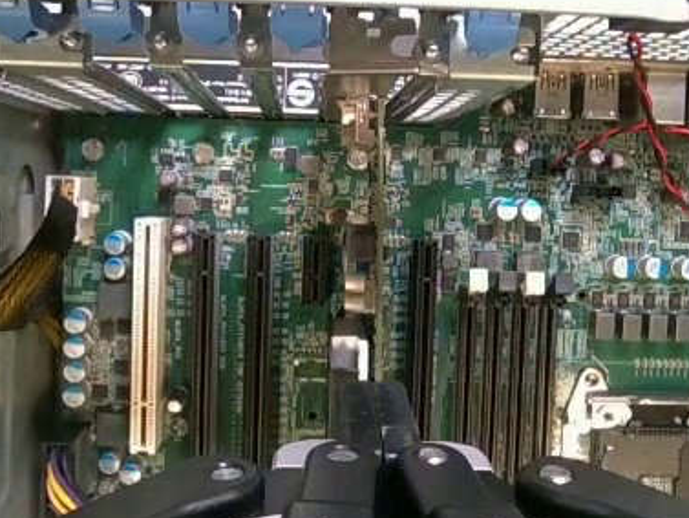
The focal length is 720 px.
Prompt: Which is closer to the camera if you compare the point at 620,443 and the point at 295,456? Reply in plain English.
Response: the point at 295,456

Prompt: Which sits further from the lens, the point at 33,116 or the point at 576,32? Reply in plain English.
Response: The farther one is the point at 33,116.

Prompt: What's the length of the vector from the point at 222,171 to the point at 33,116 (mm)? No need to be exact. Reply in plain English.
Response: approx 70 millimeters

Prompt: Is the point at 196,244 nearer than 200 millimeters to the camera or not? (Y/N)
Response: N.

Prompt: What's the length of the vector from the point at 558,297 to the point at 196,244 (mm)? No need to be exact. Reply in plain English.
Response: ~133 millimeters

Prompt: For this image, determine the depth of the point at 558,297. I need it in mm. No need to be exact. Reply in plain English.
Response: Estimated at 265 millimeters.

Prompt: How far into the scene is the point at 222,171, counting from the camera (mm)? No need to be exact. Reply in plain English.
Response: 268 millimeters from the camera.

